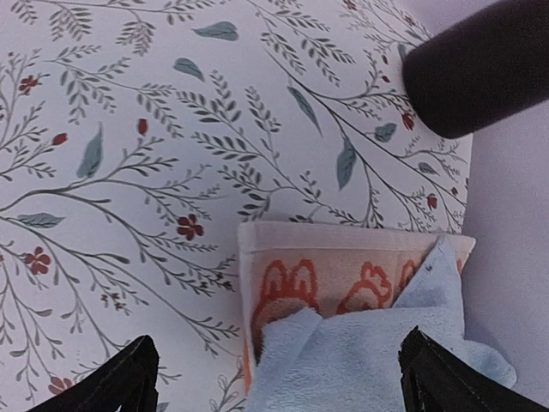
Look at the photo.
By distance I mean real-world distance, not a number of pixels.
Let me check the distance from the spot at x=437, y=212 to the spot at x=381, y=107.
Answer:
That's roughly 105 millimetres.
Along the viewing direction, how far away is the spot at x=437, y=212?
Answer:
235 millimetres or so.
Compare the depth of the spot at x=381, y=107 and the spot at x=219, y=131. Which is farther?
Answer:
The spot at x=381, y=107, it's more distant.
